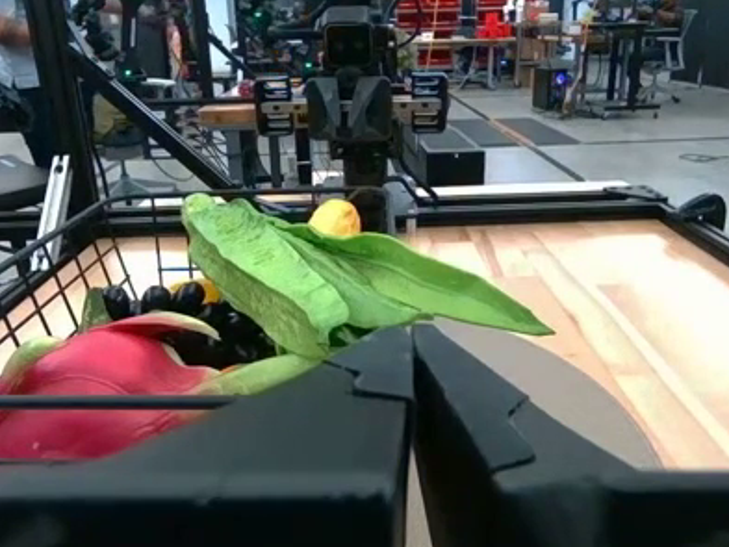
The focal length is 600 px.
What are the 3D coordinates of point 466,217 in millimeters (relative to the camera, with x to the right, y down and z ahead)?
(130, -72, 771)

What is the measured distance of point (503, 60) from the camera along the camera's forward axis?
5.374 metres

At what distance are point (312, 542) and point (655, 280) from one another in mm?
627

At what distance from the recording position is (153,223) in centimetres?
77.7

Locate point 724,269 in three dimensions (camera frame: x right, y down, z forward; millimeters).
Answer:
(364, -4, 611)

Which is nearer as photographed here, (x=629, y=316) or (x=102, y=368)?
(x=102, y=368)

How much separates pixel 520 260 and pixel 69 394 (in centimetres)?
50.9

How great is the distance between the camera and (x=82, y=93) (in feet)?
2.385

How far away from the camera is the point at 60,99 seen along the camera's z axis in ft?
2.318

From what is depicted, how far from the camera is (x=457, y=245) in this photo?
697 millimetres

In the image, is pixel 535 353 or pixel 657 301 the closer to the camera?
pixel 535 353

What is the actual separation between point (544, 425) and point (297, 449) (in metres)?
0.029

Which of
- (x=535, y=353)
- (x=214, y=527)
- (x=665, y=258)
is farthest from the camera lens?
(x=665, y=258)

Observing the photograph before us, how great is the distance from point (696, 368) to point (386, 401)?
17.29 inches

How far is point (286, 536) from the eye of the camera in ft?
0.113

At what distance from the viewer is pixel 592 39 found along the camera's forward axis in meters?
5.048

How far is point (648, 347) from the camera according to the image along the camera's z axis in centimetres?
46.9

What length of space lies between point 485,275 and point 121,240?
0.468 m

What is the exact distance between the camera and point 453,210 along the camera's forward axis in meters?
0.774

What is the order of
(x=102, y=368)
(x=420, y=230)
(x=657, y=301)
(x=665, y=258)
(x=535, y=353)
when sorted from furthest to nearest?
1. (x=420, y=230)
2. (x=665, y=258)
3. (x=657, y=301)
4. (x=535, y=353)
5. (x=102, y=368)

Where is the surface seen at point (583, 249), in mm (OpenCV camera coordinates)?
(246, -27, 680)

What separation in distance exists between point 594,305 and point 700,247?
0.209 m

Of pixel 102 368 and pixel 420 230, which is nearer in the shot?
pixel 102 368
